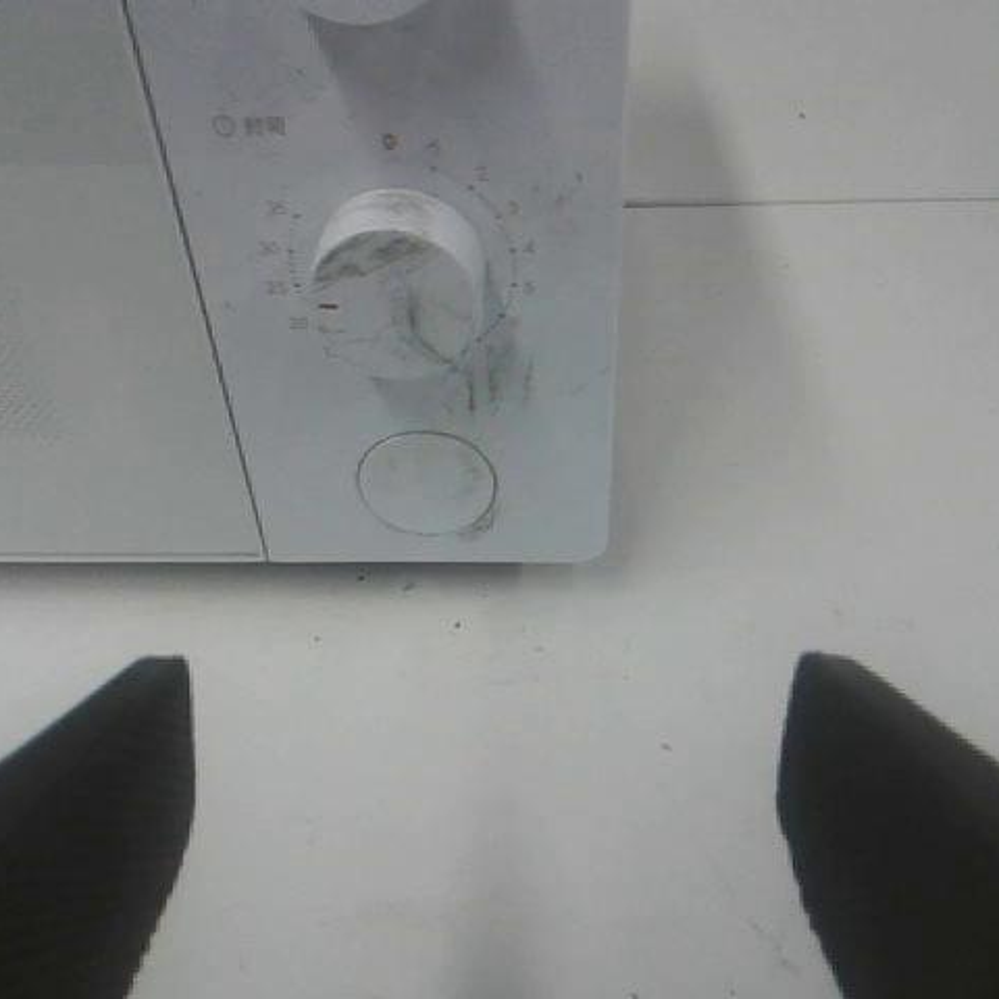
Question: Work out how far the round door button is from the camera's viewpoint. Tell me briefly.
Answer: It's roughly 26.4 centimeters from the lens.

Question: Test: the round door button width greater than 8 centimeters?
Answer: No.

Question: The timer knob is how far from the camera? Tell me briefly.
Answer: Around 20.9 centimeters.

